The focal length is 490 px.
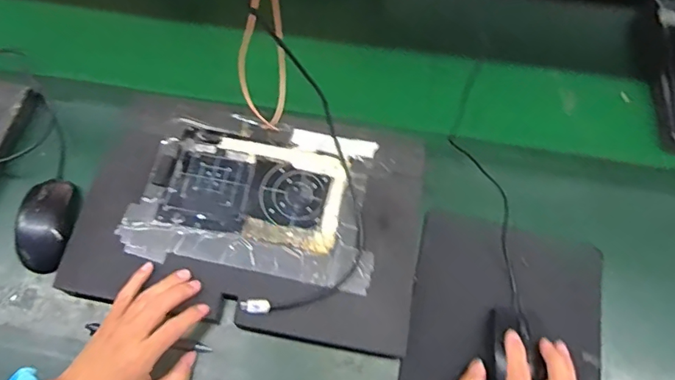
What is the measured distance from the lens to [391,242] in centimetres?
55.6

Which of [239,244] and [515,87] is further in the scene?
[515,87]

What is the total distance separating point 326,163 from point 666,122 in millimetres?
445

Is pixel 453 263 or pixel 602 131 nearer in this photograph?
pixel 453 263

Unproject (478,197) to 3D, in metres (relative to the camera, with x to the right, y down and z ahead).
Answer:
(0.174, 0.009, 0.624)

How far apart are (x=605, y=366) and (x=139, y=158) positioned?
0.575 m

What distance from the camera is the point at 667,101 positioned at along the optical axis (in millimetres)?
662

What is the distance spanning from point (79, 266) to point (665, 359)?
654mm

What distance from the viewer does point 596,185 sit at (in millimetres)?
632

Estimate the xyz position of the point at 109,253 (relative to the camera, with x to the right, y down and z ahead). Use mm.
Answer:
(-254, 70, 526)

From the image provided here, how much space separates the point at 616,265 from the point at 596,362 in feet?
0.414

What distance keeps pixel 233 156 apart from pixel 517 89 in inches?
15.22

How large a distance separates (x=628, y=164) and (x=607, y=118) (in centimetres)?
7.0

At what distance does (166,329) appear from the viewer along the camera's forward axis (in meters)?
0.475

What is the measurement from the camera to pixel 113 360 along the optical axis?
1.491 feet

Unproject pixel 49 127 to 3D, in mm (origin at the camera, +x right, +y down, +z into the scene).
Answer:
(-358, -77, 576)

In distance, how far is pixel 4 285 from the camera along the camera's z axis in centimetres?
52.0

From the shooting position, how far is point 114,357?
1.495ft

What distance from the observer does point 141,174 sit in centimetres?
55.6

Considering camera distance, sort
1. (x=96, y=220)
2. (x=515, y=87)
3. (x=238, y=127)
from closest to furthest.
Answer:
1. (x=96, y=220)
2. (x=238, y=127)
3. (x=515, y=87)

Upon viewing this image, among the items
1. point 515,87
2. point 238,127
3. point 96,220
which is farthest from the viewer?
point 515,87

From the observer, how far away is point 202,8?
88.9cm

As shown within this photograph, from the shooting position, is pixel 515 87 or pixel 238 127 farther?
pixel 515 87
